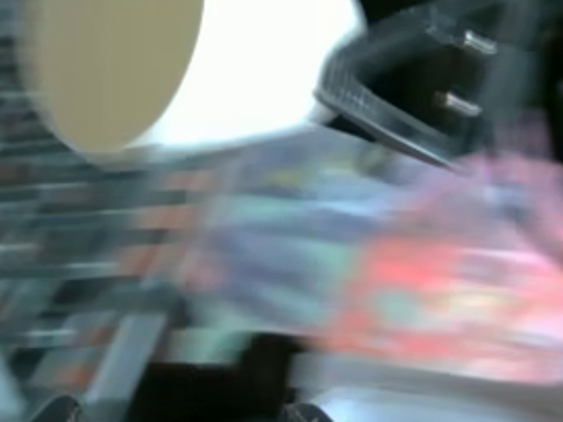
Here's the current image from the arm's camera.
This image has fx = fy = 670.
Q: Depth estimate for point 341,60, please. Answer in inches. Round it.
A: 9
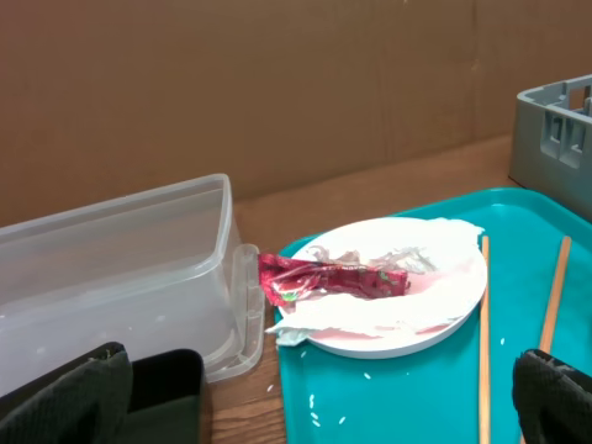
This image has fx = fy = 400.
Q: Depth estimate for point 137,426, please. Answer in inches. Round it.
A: 12
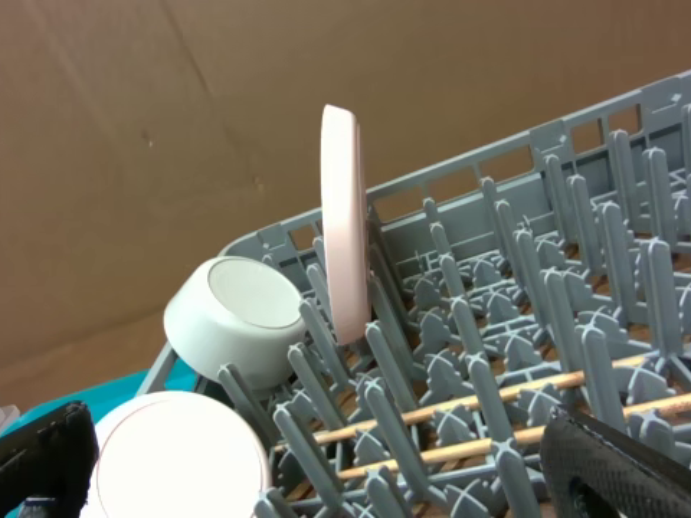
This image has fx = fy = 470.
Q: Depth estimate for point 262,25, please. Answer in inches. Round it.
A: 20
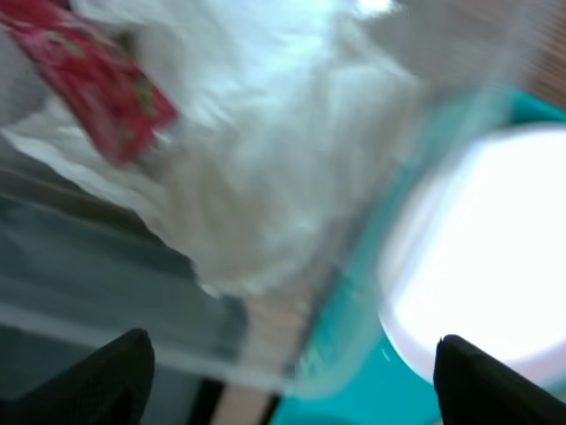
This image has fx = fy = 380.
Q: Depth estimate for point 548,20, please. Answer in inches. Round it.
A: 8
